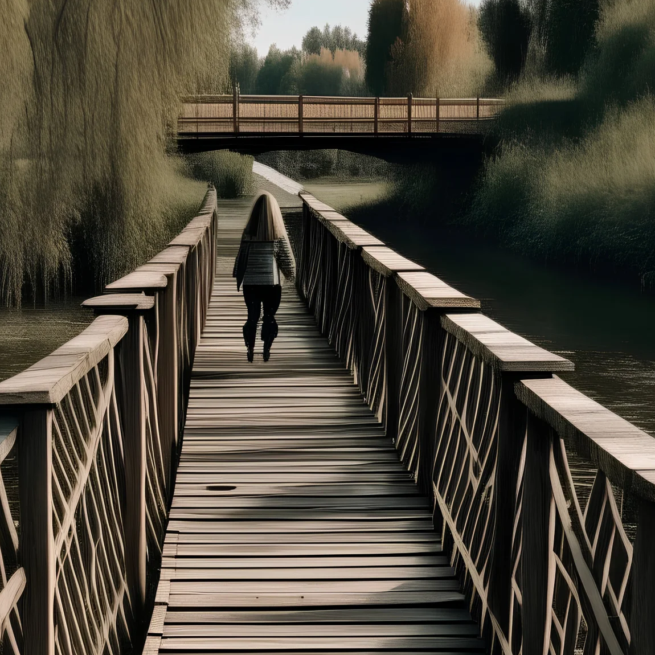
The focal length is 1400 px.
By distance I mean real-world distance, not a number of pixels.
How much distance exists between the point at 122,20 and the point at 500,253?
17440 mm

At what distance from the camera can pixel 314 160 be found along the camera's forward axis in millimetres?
67174

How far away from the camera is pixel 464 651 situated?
446 centimetres

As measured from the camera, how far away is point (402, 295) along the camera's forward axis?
7255 millimetres

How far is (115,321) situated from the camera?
464 cm

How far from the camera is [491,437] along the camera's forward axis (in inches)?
176

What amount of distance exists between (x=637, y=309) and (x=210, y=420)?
1345 cm

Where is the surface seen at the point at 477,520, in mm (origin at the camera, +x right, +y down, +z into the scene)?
(492, 636, 4664)

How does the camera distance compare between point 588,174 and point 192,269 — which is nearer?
point 192,269

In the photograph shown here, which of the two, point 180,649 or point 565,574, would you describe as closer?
point 565,574

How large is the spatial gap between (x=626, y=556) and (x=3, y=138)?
15.1 meters

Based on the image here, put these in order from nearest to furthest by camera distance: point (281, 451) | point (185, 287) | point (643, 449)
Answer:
point (643, 449), point (281, 451), point (185, 287)

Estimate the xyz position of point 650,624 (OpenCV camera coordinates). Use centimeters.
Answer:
(52, 48, 229)

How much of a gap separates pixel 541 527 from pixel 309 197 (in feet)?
41.1

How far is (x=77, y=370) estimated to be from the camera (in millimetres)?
3477

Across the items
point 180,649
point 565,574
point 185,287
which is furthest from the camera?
point 185,287

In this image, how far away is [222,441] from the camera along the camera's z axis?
7.60 m

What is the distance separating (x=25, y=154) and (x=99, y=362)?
12.1 meters

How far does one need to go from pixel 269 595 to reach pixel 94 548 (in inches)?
28.6

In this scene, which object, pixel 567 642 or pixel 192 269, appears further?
pixel 192 269

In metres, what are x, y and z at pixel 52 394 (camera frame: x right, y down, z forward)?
(-0.60, 0.15, 3.06)

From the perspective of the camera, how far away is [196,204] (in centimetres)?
2135

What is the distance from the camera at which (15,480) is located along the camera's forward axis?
10.4 m
